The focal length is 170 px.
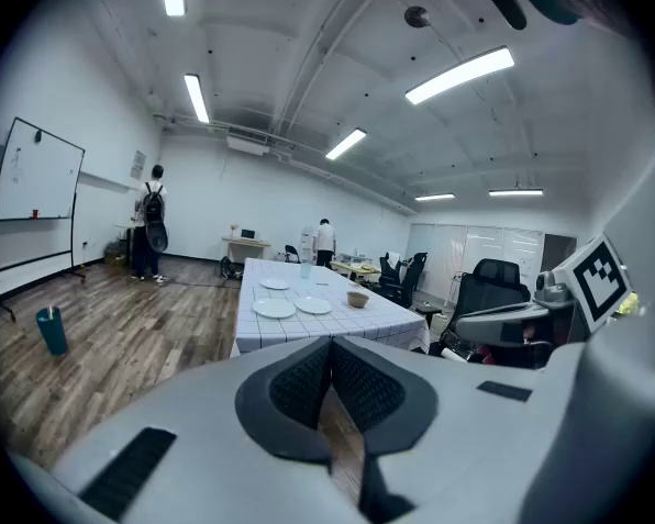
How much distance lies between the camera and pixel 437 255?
15.576 feet

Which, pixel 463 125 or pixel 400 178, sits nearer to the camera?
pixel 463 125

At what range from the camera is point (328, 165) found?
411.9 cm

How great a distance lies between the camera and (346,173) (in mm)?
4367

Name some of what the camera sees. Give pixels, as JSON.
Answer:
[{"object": "tan bowl", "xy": [358, 299]}]

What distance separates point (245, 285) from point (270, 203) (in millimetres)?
3744

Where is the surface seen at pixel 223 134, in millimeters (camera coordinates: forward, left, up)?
(3080, 2603, 3147)

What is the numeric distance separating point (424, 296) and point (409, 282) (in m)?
2.85

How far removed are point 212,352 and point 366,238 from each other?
16.267ft

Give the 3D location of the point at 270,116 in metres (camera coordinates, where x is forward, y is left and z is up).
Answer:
(2.720, 1.219, 3.079)

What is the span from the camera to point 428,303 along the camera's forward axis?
11.915 ft

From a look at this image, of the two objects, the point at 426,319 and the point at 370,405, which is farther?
the point at 426,319

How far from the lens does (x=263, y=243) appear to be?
3.33 m

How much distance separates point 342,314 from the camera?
653mm

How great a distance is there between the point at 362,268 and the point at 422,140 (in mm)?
3381

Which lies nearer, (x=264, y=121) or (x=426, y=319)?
(x=426, y=319)

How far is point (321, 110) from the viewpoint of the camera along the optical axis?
2.67 meters

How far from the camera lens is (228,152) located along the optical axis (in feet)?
10.83
